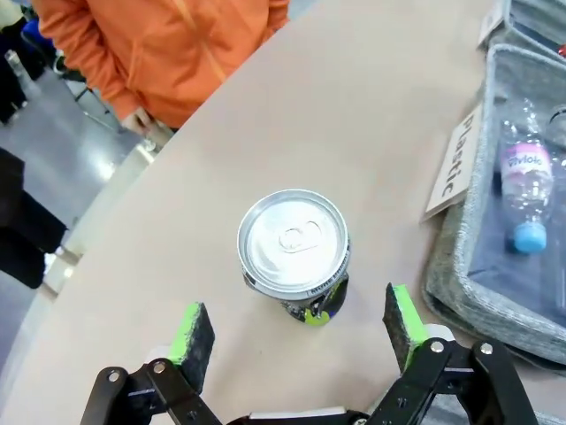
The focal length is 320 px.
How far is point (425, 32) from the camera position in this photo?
418 millimetres

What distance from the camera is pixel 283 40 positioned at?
438 mm

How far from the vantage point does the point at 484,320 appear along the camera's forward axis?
16.9cm

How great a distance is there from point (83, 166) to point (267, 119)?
1596 millimetres

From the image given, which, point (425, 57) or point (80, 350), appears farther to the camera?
point (425, 57)

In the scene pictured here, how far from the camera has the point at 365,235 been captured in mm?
285

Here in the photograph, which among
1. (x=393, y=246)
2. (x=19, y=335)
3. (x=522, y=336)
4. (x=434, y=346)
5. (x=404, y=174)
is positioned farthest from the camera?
(x=19, y=335)

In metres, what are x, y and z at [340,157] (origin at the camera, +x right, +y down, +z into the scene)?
(0.058, -0.063, 0.327)

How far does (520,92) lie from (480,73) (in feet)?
0.334

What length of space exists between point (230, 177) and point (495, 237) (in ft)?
0.897

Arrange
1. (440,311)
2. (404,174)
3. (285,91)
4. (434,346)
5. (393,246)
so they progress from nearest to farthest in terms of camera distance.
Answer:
1. (434,346)
2. (440,311)
3. (393,246)
4. (404,174)
5. (285,91)

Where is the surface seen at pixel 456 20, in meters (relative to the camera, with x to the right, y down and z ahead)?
(0.305, -0.346, 0.431)

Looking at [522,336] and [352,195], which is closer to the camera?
[522,336]

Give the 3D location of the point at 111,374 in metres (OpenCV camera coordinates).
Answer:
(-0.057, 0.052, 0.087)

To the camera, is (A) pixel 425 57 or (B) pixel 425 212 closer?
(B) pixel 425 212

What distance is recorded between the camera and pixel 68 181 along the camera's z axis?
4.893ft

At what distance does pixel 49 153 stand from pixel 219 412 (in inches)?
83.55

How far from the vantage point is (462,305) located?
176 mm

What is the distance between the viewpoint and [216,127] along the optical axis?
36.9 centimetres

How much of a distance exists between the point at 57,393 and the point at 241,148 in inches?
13.56

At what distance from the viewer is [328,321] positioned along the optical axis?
0.827 feet

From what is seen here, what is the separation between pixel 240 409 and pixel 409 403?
20.3 cm

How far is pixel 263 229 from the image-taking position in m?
0.157
